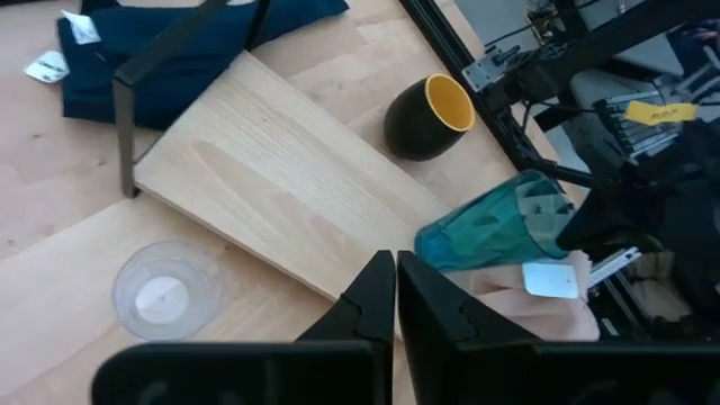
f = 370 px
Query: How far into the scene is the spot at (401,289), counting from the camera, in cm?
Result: 9.2 cm
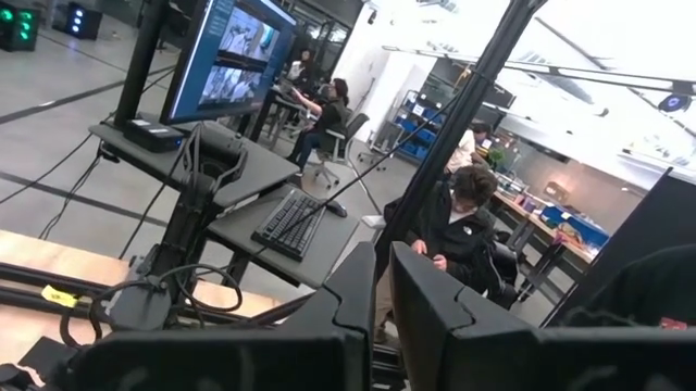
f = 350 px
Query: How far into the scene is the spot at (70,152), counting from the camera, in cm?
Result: 277.7 cm
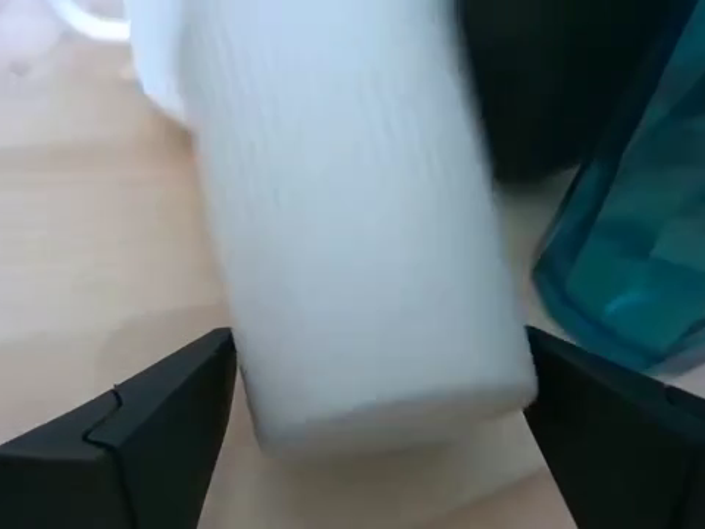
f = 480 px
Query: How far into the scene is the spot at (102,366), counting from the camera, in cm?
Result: 12.1 cm
